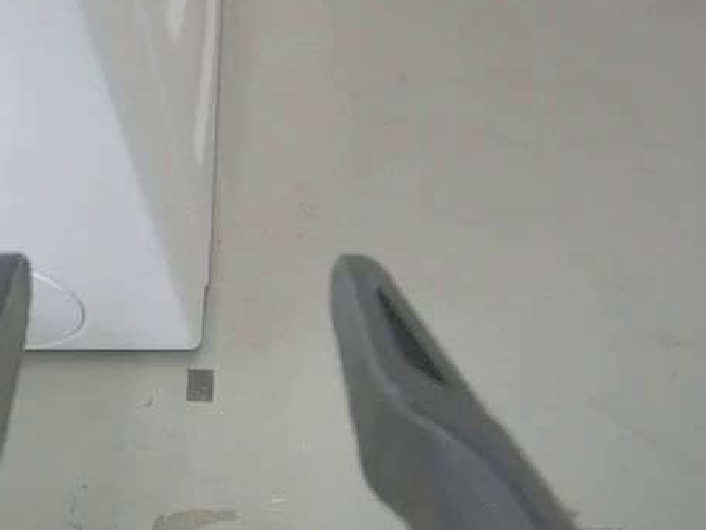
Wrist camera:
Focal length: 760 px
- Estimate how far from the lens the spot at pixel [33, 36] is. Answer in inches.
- Roughly 8.8 inches from the viewpoint.
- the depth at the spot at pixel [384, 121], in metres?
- 0.571 metres from the camera.
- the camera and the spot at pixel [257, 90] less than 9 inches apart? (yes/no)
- No
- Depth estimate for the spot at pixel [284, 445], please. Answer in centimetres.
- 44.8 centimetres or so.
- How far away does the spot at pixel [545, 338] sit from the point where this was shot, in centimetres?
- Around 48.9 centimetres.
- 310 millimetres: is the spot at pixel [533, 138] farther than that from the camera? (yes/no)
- Yes
